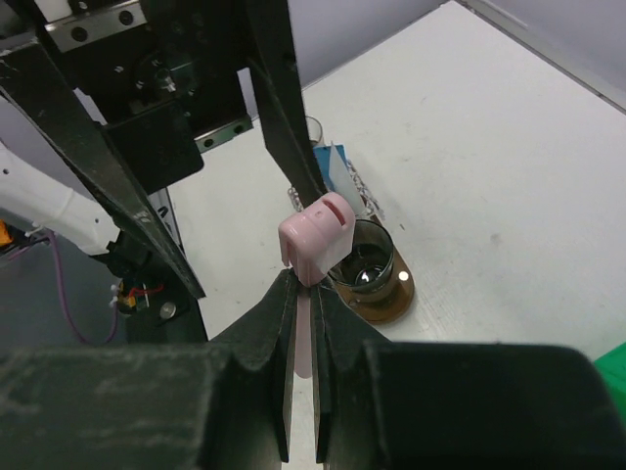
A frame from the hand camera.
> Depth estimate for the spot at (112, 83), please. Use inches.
7.1 in.
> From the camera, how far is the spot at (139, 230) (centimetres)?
Maybe 19.5 cm.
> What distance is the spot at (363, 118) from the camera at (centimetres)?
70.5 cm.
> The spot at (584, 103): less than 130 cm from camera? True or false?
True
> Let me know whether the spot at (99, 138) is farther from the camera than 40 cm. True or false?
False
